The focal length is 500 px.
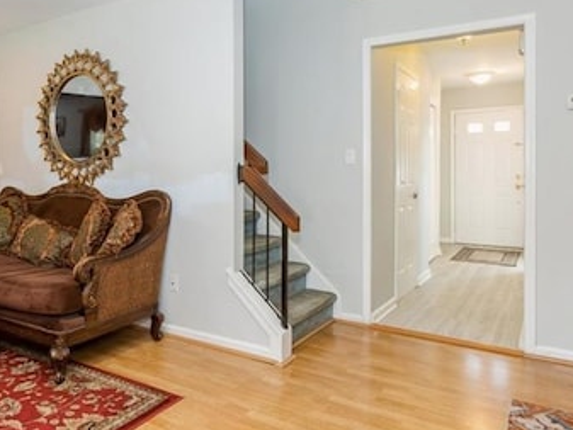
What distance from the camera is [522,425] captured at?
2.51 m

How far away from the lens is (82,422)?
2.24 m

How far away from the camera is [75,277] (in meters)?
2.73

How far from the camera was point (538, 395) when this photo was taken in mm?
2864

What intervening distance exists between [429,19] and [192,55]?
1634 mm

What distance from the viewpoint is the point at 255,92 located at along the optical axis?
4203 millimetres

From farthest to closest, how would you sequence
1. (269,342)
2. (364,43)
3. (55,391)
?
(364,43) > (269,342) > (55,391)

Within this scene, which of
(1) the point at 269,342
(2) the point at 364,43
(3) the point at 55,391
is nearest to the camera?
(3) the point at 55,391

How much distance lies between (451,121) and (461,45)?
3.01 meters

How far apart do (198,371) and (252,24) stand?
2.83 metres

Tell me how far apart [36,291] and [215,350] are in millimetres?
1176

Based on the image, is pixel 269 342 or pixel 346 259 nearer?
pixel 269 342

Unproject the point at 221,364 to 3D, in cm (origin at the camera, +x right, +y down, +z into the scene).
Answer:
(-40, 88, 303)

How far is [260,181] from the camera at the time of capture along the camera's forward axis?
3.20m

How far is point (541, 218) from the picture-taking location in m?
3.37

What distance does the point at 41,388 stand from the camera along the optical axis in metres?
2.55

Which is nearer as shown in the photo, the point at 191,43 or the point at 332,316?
the point at 191,43

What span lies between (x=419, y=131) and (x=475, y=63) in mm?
1781

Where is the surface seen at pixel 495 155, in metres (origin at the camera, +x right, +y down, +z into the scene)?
(3.01, -0.91, 7.94)

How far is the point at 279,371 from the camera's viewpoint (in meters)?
2.99

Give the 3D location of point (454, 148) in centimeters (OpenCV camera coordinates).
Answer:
(253, -106, 823)

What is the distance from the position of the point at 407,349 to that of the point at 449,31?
83.1 inches

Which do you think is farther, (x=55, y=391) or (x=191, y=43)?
(x=191, y=43)
